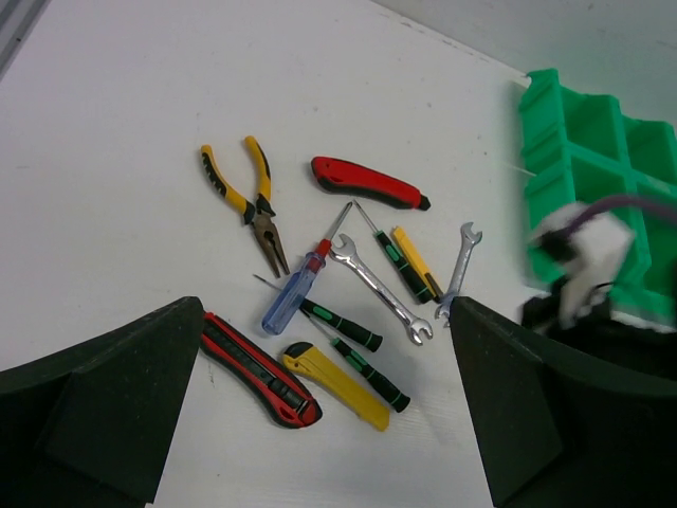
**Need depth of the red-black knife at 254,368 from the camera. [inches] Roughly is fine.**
15in

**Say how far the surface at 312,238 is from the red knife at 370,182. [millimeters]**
96mm

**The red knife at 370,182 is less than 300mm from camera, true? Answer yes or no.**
no

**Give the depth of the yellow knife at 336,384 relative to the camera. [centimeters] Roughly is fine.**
40cm

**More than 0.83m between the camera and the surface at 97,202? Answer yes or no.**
no

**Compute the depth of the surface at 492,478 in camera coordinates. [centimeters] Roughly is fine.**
11cm

